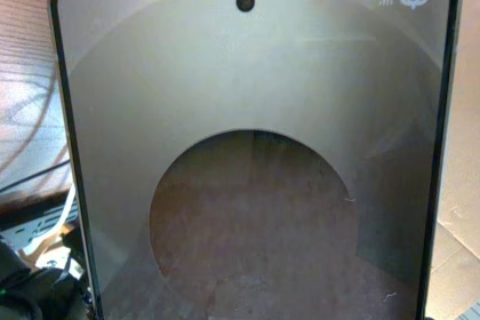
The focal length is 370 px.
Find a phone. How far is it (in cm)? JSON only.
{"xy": [255, 106], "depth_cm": 7.7}
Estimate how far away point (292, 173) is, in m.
0.082
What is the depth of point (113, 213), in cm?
8.5
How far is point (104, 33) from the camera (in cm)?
7.4
